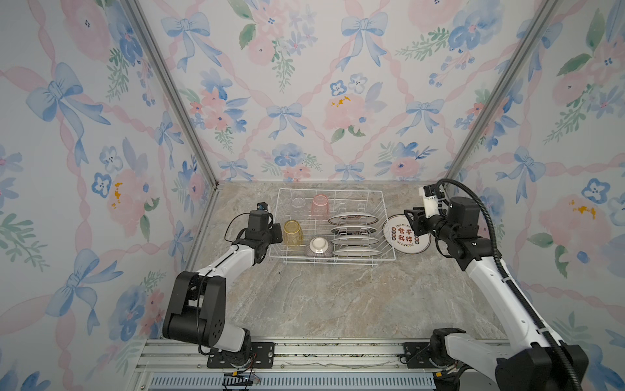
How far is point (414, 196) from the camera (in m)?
1.181
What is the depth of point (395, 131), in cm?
104.7
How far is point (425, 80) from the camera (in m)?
0.891
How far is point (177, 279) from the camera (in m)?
0.462
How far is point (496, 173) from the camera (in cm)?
93.0
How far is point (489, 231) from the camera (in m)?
0.500
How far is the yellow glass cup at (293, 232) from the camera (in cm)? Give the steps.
True size ≈ 10.5 cm
Edge pixels: (293, 218), (293, 245)
Size in the image = 245 - 218 = 27 px
Focal length ≈ 240 px
Depth = focal length * true size / size in the image = 240 * 10.5 / 27 = 93.3 cm
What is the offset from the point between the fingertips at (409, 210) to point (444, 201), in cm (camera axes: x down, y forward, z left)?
-2.5, -14.0, -3.9
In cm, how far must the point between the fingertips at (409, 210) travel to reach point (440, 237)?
16.4
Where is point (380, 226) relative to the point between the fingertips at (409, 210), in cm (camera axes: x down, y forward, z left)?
6.7, 19.0, 4.6
